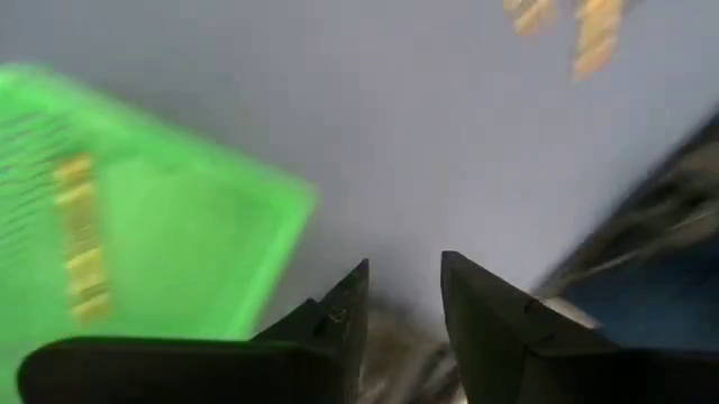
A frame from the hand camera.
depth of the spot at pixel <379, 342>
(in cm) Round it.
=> Approx. 28 cm
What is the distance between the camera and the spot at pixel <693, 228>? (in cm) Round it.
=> Approx. 31 cm
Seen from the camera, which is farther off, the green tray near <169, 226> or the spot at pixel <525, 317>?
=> The green tray near <169, 226>
